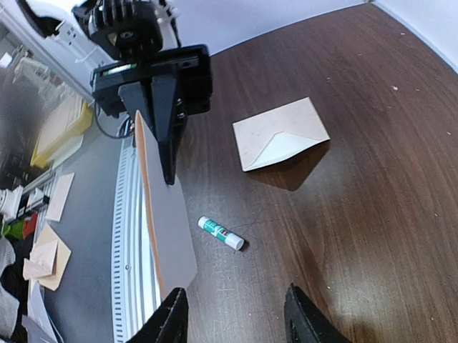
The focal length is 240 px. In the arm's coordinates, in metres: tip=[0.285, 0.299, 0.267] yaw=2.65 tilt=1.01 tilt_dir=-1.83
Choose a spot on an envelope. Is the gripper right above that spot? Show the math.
Envelope: pixel (273, 136)
Where the gripper would land: (301, 299)
Gap right in the image ≈ -0.016 m
Gap up in the image ≈ 0.283 m
Image right, in the arm's axes = (cos(yaw), sin(yaw)) = (cos(2.65), sin(2.65)) = (-0.882, 0.472)
Image up, in the arm's axes = (-sin(yaw), cos(yaw)) = (-0.472, -0.882)
Move = gap right * image right + gap up * image up = -0.016 * (-0.882, 0.472) + 0.283 * (-0.472, -0.882) = (-0.119, -0.257) m
Target = tip + move = (0.285, 0.299) + (-0.119, -0.257) = (0.166, 0.042) m
Distance to move = sqrt((-0.119)^2 + (-0.257)^2) = 0.283 m
Lined up (within 0.02 m)? 0.283 >= 0.02, so no
